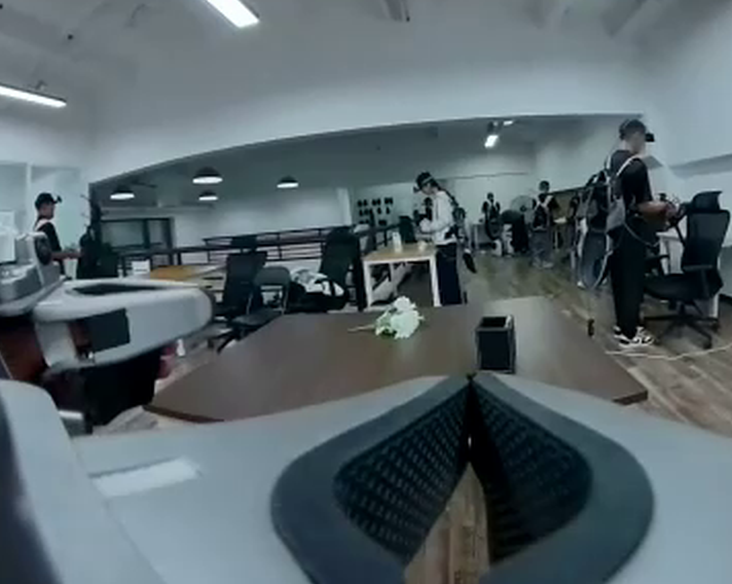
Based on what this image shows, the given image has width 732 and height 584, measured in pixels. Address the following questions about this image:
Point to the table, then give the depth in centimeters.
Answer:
(315, 371), 95.5 centimeters

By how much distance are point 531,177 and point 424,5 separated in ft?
11.35

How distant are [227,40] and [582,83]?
4214 millimetres

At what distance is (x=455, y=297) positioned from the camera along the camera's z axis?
127.89 inches

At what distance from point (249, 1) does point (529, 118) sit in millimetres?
3299

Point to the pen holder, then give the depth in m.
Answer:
(494, 344), 0.723 m

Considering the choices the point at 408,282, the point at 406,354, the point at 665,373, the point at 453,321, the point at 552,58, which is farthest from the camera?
the point at 408,282

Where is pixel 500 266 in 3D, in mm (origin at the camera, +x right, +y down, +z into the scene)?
(2378, -411, 5230)

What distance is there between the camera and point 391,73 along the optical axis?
2.79 meters

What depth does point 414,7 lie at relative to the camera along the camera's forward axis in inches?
96.45

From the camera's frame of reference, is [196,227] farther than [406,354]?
Yes

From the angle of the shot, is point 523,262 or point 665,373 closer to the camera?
point 665,373

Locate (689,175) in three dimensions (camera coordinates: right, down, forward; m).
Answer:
(3.216, -1.065, 1.867)

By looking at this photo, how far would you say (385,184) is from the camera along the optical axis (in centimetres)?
508.3

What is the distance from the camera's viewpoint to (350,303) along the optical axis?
3828 millimetres

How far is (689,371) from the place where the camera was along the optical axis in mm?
1292

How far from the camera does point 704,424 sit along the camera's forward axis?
0.93 meters

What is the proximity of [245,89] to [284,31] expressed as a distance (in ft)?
2.60

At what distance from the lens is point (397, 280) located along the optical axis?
4.97m
